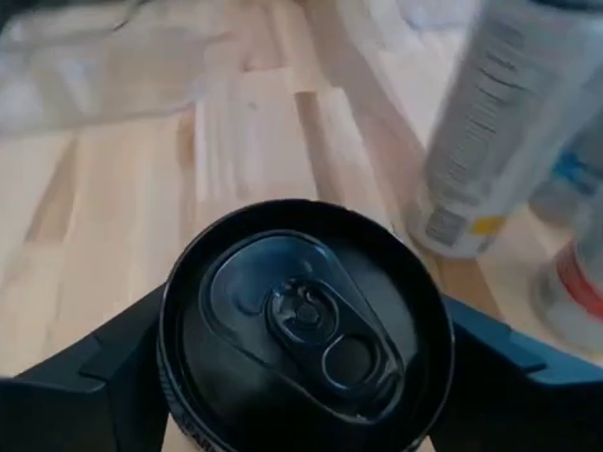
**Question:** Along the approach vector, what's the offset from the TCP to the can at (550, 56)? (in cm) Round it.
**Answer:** about 6 cm

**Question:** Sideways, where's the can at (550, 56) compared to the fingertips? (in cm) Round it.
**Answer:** right by 9 cm

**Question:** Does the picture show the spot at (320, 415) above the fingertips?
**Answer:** no

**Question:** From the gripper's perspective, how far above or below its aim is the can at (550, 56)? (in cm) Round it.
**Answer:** up by 6 cm

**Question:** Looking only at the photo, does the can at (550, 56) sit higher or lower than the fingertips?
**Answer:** higher

